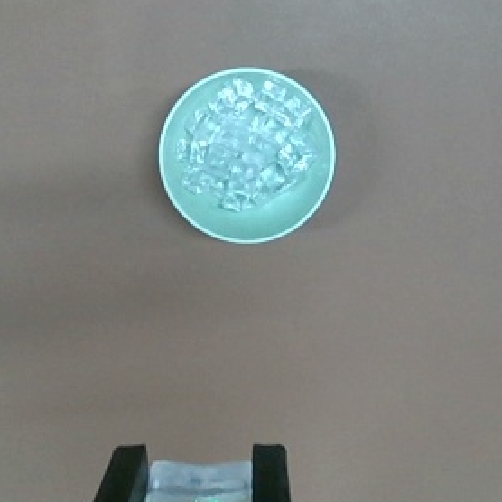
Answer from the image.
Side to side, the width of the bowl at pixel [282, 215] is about 0.136m.
